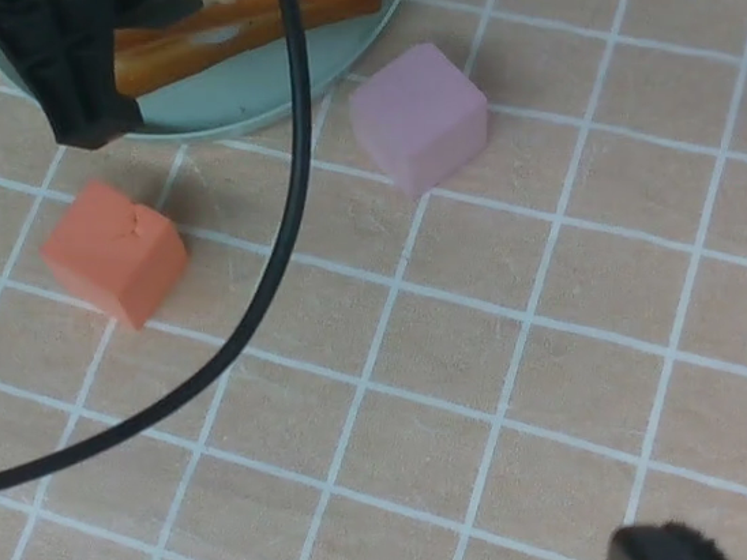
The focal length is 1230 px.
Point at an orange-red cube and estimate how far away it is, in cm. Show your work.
Location: (112, 248)
Edge pixels: (61, 217), (170, 290)
Span in pixels = sqrt((170 - 61)^2 + (290 - 217)^2) = 131 px
Actual span ≈ 4.8 cm
Depth = focal length * actual span / span in pixels = 1230 * 4.8 / 131 = 45.1 cm
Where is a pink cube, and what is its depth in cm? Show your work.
Location: (420, 109)
Edge pixels: (371, 158), (469, 80)
Span in pixels = sqrt((469 - 371)^2 + (158 - 80)^2) = 125 px
Actual span ≈ 4.5 cm
Depth = focal length * actual span / span in pixels = 1230 * 4.5 / 125 = 44.3 cm
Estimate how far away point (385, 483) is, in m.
0.424
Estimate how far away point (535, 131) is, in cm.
46.5
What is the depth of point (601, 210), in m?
0.447
